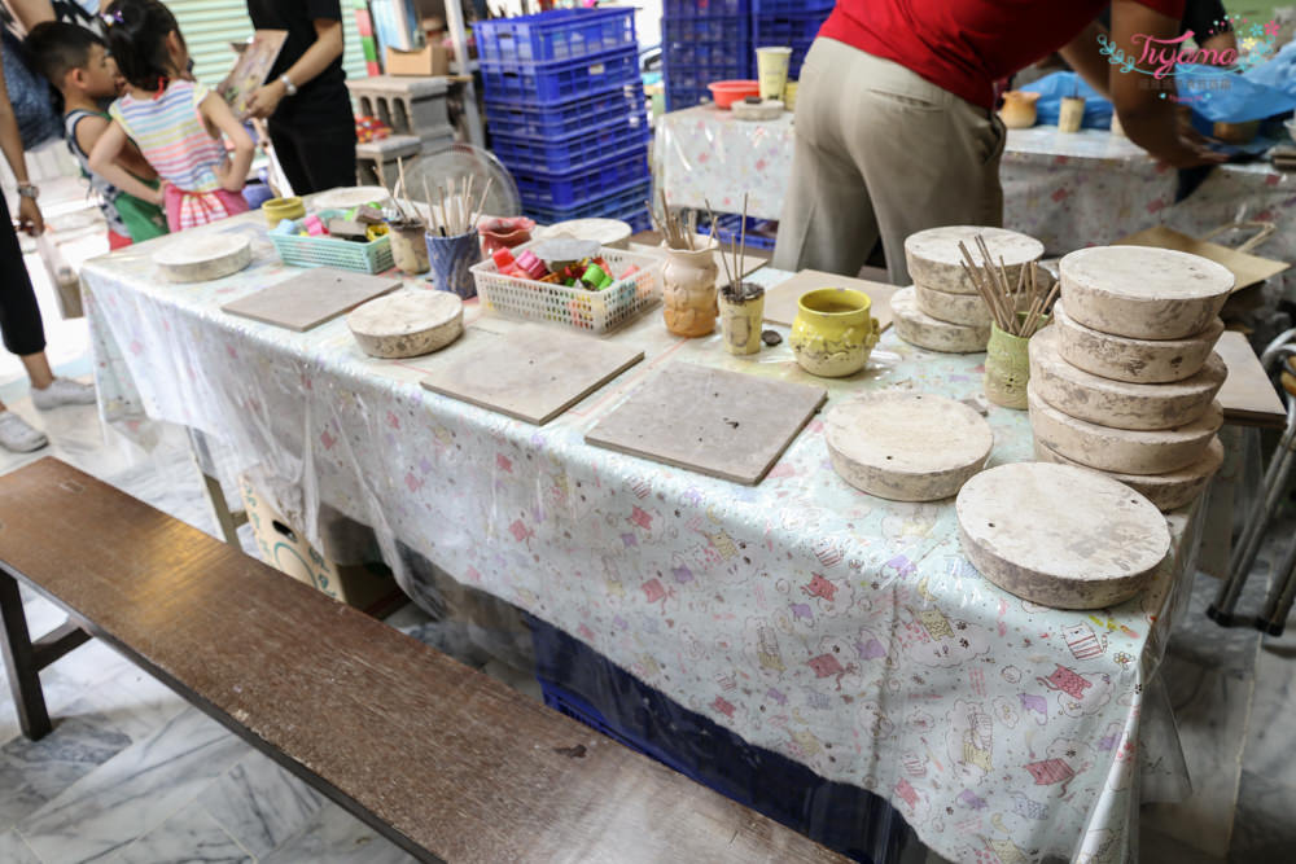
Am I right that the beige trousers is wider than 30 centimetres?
Yep.

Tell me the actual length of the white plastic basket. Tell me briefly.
About 27 centimetres, I think.

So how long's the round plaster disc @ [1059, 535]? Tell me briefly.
I'd say 20 centimetres.

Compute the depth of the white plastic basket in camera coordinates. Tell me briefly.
The depth is 141 centimetres.

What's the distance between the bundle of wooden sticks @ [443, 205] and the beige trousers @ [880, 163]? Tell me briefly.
Roughly 73 centimetres.

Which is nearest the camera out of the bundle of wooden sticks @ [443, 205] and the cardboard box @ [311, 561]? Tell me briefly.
The bundle of wooden sticks is nearer the lens.

